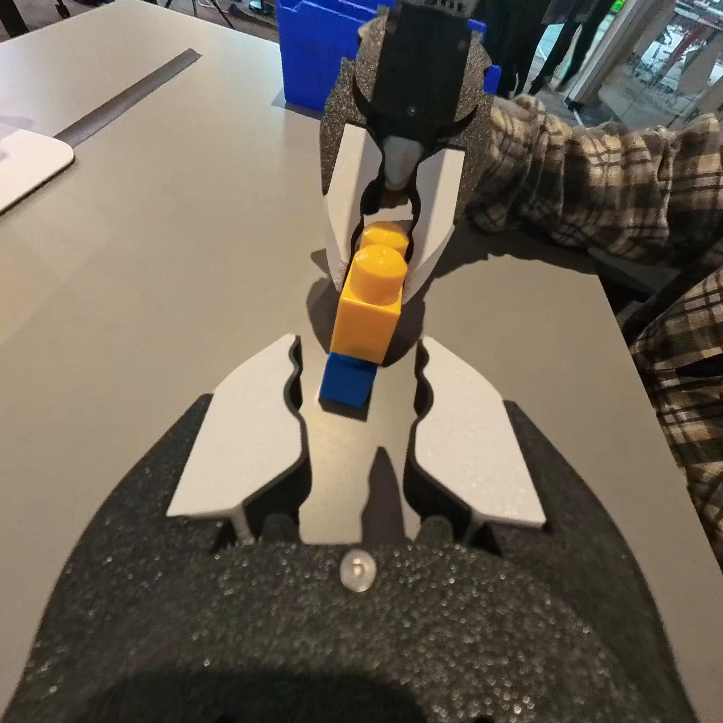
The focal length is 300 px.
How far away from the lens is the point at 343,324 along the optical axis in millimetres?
160

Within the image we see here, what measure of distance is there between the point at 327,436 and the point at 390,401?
0.05 metres

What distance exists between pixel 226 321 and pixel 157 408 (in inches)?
3.02

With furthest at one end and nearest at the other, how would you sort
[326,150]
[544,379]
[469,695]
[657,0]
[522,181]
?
1. [657,0]
2. [522,181]
3. [544,379]
4. [326,150]
5. [469,695]

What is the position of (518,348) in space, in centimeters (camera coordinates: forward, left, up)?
(27.5, -14.3, 1.1)

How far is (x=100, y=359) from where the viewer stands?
0.647ft

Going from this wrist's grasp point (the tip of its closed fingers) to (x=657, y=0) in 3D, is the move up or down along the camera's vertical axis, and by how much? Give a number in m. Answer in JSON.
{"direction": "up", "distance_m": 2.972}

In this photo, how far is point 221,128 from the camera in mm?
365

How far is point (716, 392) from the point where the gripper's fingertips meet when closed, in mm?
358

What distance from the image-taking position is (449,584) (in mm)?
48

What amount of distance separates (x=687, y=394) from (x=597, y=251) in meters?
0.27

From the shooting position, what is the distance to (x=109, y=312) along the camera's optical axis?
0.21m

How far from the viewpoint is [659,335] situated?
32.8 cm

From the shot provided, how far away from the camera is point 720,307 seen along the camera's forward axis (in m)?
0.29

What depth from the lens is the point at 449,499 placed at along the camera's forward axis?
6.6 centimetres

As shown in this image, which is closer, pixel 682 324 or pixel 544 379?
pixel 544 379

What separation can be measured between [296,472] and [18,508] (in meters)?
0.18

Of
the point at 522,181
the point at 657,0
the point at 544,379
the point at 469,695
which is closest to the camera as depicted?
the point at 469,695

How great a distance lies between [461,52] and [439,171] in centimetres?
6.0

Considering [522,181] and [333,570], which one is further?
[522,181]

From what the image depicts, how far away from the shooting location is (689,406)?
29.2cm

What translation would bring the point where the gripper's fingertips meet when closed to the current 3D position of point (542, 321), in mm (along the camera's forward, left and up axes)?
(157, -180, 30)

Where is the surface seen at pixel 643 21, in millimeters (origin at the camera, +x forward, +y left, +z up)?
(2622, -2440, 2938)

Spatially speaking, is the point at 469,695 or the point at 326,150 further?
the point at 326,150

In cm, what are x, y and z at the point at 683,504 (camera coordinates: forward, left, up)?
(22.7, -24.0, -10.7)

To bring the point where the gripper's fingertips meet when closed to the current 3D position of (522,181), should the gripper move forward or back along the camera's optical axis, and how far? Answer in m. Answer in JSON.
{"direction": "forward", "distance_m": 0.152}

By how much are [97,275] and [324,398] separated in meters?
0.20
